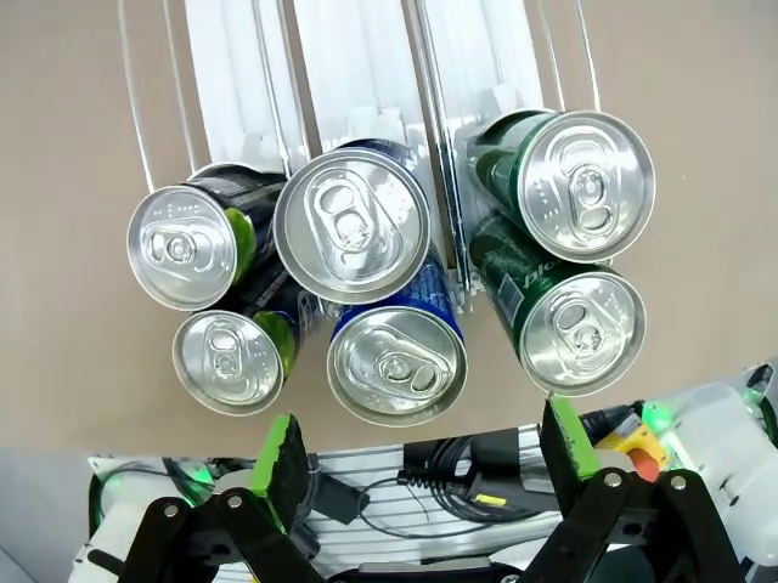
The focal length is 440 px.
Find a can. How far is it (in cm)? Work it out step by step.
Location: (395, 355)
Opposite edges: (327, 366), (459, 329)
Size in pixels = √((459 − 327)² + (366 − 329)²) = 137 px
Physical size ≈ 4.9 cm
Depth = focal length × physical size ÷ size in pixels = 440 × 4.9 ÷ 137 = 15.7 cm
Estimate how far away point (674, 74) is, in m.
0.234
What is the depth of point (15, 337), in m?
0.332
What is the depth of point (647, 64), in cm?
23.4
